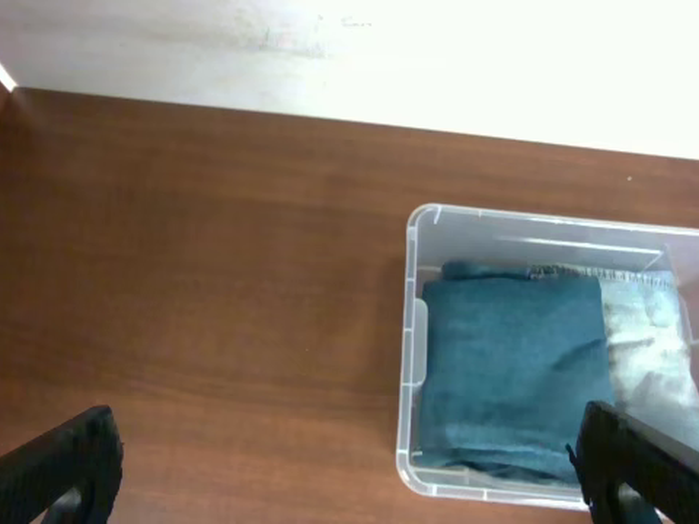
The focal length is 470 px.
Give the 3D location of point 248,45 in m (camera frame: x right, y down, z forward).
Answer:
(-0.128, -0.275, 0.601)

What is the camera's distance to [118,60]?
0.651 m

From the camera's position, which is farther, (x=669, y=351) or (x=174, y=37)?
(x=174, y=37)

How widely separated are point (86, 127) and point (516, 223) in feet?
2.026

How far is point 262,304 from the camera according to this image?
59.1cm

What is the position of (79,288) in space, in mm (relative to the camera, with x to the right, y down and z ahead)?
(-340, 34, 596)

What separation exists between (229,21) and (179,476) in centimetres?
52.8

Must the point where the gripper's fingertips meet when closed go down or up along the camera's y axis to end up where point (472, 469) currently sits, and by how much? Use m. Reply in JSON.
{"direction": "down", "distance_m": 0.161}

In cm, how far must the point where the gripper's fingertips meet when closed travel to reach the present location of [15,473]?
5.6

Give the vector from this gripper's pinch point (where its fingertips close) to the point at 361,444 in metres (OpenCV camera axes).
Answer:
(0.014, 0.171, 0.433)

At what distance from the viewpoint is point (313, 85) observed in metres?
0.651

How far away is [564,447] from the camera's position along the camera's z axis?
1.410 ft

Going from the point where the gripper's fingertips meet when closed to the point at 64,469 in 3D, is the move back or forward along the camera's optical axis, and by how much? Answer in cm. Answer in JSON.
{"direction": "back", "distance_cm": 1.8}

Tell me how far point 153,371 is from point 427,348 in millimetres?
320

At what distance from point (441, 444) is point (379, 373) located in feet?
0.430

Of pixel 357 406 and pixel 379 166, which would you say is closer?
pixel 357 406

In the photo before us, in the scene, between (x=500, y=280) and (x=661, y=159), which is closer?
(x=500, y=280)

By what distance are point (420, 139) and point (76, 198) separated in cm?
48.9

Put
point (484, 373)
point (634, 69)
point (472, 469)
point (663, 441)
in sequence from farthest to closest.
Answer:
1. point (634, 69)
2. point (484, 373)
3. point (472, 469)
4. point (663, 441)

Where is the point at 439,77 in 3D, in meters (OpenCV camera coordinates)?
(0.116, -0.238, 0.608)

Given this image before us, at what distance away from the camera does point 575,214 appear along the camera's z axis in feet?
2.123

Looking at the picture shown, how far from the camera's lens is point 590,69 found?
56.3 centimetres

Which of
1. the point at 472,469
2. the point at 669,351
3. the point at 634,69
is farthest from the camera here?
the point at 634,69

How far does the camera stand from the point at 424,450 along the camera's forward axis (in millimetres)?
451

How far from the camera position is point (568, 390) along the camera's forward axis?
460 mm

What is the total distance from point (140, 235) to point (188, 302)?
120mm

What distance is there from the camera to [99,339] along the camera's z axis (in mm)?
571
